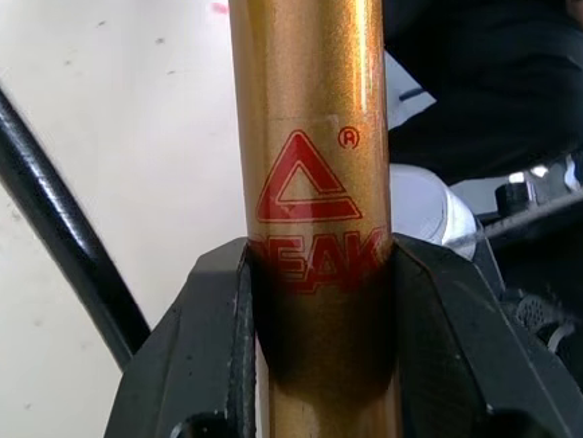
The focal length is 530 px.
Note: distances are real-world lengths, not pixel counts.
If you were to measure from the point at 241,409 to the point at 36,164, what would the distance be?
4.9 cm

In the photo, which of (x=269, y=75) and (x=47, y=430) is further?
(x=47, y=430)

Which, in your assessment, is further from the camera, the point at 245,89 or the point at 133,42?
the point at 133,42

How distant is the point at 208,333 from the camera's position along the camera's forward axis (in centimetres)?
6.9

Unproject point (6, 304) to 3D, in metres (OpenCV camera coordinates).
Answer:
(-0.071, 0.021, 0.130)

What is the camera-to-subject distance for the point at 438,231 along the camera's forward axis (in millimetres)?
338

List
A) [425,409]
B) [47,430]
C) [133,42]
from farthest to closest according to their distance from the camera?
[133,42] → [47,430] → [425,409]

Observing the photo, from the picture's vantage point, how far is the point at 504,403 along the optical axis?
60mm

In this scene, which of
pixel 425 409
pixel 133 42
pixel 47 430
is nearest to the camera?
pixel 425 409

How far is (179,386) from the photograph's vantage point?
0.205 ft

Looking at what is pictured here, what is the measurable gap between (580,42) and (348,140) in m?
0.862

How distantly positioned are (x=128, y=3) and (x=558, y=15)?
2.667ft

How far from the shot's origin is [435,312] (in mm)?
72

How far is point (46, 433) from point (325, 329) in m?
0.083

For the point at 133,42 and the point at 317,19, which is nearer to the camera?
the point at 317,19

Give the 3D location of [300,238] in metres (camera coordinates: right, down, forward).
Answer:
(0.001, 0.003, 0.084)

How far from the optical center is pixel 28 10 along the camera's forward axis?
160 mm

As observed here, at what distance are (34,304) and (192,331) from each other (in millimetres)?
84

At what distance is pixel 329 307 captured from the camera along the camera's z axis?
8.6 centimetres

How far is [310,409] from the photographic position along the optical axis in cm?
8.9

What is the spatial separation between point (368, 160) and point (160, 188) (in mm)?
100

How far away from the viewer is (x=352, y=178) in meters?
0.083

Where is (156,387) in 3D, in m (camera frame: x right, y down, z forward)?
(-0.016, 0.020, 0.063)
